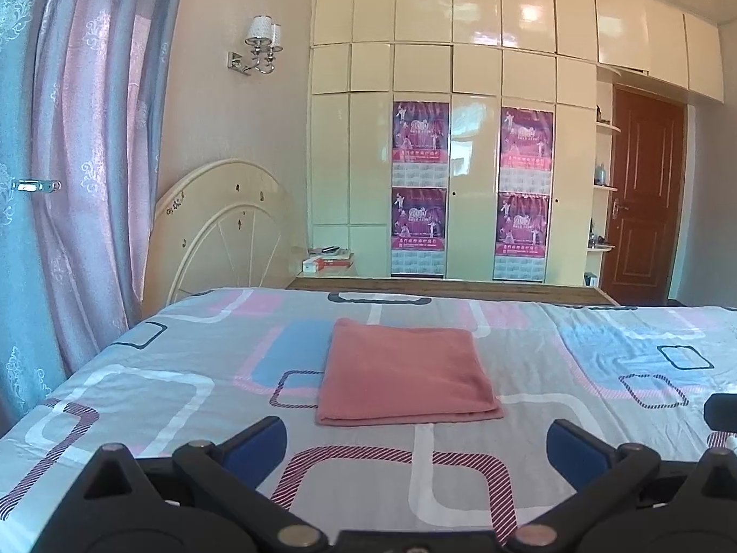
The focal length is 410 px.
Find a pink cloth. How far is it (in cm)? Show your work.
Position in the image: (384, 374)
Edge pixels: (325, 372), (484, 372)
Apparent size = 484 − 325 = 159 px
Physical size ≈ 23.7 cm
Distance = focal length × physical size ÷ apparent size = 410 × 23.7 ÷ 159 = 61.1 cm
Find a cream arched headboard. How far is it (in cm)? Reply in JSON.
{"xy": [228, 226], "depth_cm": 153.0}
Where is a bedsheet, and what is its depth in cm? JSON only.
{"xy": [222, 360], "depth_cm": 64.5}
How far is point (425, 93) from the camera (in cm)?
251.1
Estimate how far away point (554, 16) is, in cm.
221.2
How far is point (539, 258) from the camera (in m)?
2.993
